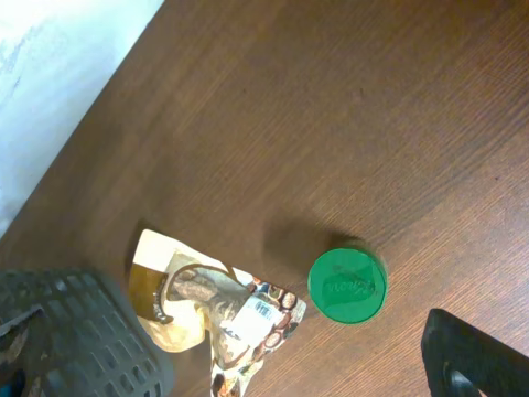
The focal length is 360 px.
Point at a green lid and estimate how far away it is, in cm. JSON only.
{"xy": [347, 280], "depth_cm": 30.5}
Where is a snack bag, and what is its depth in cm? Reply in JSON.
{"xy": [193, 296], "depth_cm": 41.8}
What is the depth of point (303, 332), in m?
0.401
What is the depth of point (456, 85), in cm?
34.8
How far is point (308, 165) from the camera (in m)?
0.402
